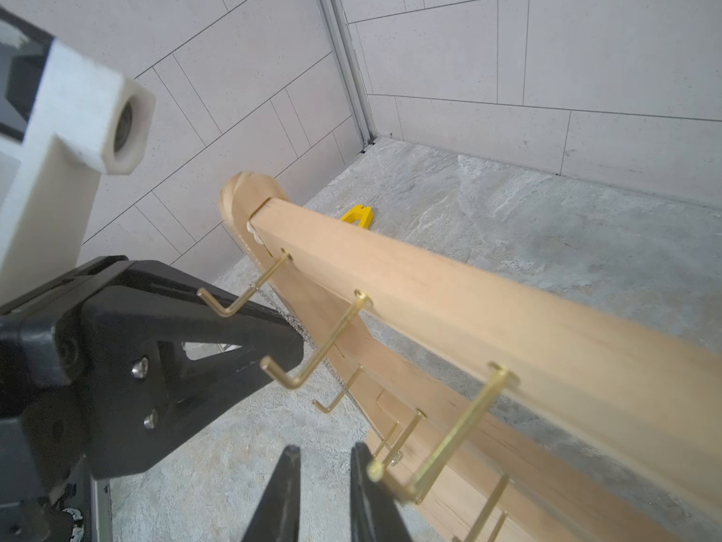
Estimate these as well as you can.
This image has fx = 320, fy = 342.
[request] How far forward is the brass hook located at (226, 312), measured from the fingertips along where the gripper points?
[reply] 4.0 centimetres
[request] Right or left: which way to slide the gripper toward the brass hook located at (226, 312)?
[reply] Left
